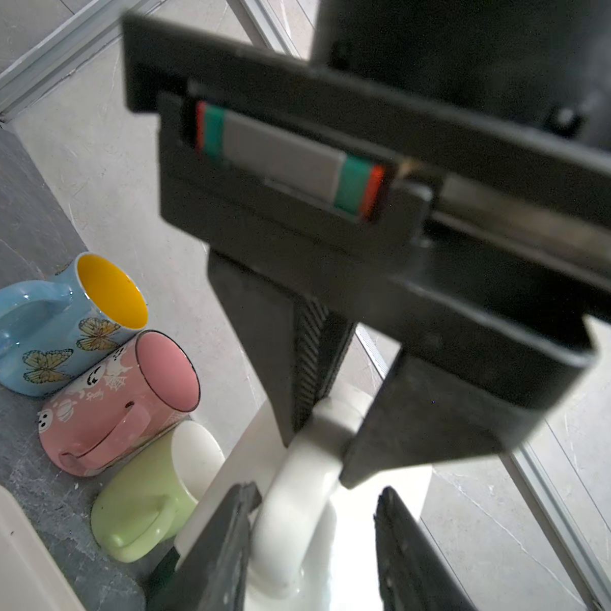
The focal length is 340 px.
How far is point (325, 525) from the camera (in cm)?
10.7
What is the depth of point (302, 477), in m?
0.096
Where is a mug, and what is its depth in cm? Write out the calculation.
Location: (44, 327)
Opposite edges: (18, 282), (83, 371)
Size in pixels = sqrt((83 - 18)^2 + (371 - 282)^2) = 110 px
True size ≈ 9.3 cm
Depth = focal length * true size / size in pixels = 340 * 9.3 / 110 = 28.7 cm
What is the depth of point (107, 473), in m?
0.347
